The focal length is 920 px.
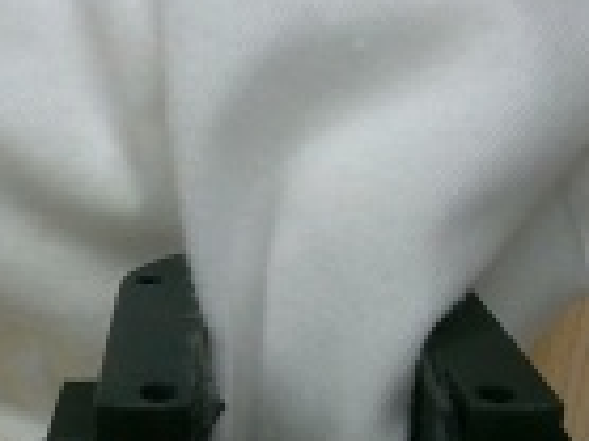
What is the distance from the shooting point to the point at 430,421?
8.1cm

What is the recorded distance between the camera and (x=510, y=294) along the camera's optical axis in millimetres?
108

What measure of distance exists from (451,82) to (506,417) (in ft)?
0.10

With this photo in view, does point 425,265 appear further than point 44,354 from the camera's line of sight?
No

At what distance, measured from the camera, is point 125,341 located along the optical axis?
0.08m

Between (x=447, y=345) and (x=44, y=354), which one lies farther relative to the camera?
(x=44, y=354)

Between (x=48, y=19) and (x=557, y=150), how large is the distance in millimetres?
55

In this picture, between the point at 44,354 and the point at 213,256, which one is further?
the point at 44,354

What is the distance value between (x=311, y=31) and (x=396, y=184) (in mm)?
17

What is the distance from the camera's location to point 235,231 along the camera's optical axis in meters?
0.09

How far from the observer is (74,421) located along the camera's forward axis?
0.08m

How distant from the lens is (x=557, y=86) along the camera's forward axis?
0.290ft

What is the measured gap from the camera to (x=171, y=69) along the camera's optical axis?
92 millimetres

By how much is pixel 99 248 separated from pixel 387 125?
0.04 m

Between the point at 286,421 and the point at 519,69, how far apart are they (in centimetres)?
3.9

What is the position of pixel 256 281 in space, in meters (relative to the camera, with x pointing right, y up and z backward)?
(-0.004, -0.006, -0.089)

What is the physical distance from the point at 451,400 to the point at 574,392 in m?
0.10

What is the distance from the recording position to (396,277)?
0.09 m

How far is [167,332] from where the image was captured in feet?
0.28

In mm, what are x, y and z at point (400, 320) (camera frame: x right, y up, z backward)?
(10, -9, -85)

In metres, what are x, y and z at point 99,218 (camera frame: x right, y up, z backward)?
(-0.021, 0.000, -0.099)
